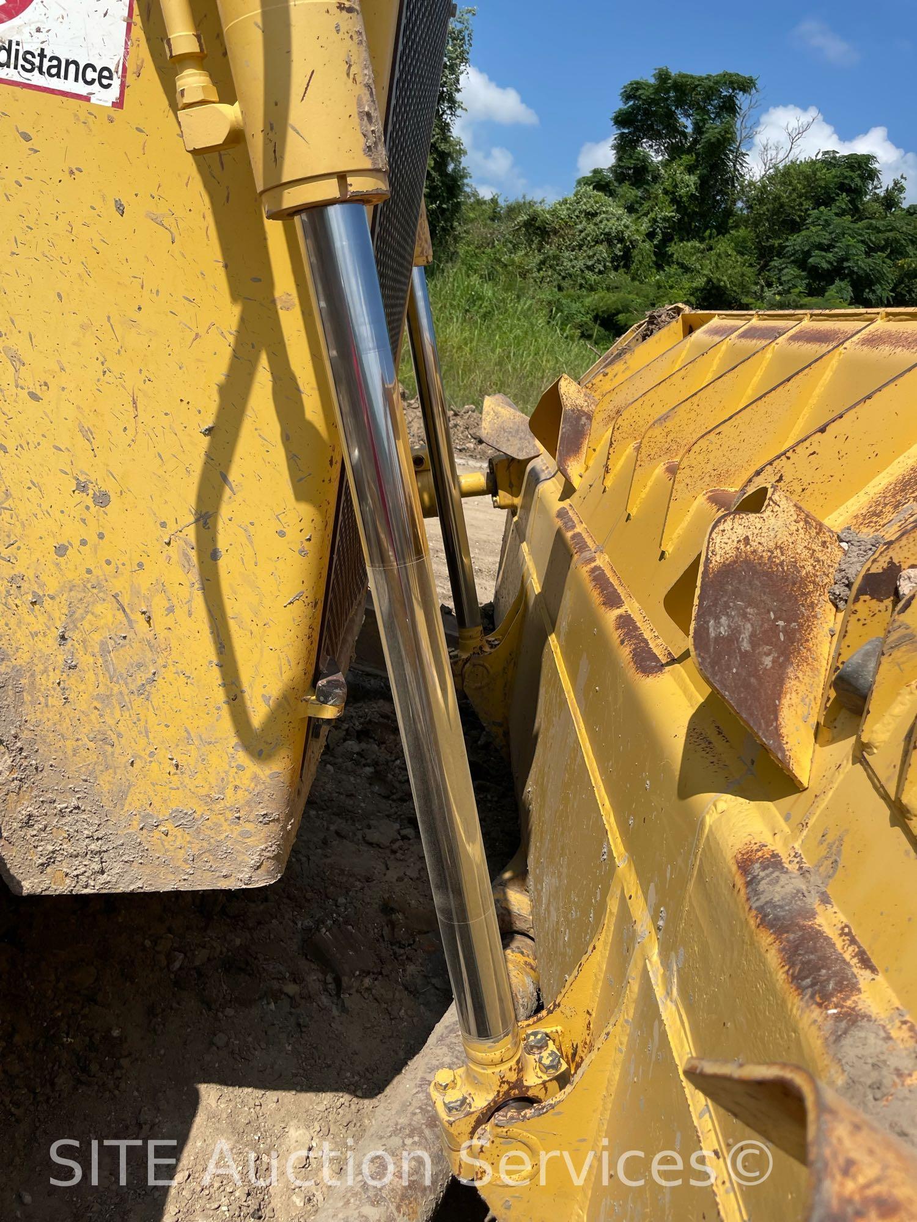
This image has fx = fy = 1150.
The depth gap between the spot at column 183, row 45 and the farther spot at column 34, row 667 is 0.2m.
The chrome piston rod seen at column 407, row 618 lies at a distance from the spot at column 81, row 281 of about 0.5m.
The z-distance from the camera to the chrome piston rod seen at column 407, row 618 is 1.3m.
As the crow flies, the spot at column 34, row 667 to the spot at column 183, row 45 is 0.7m.
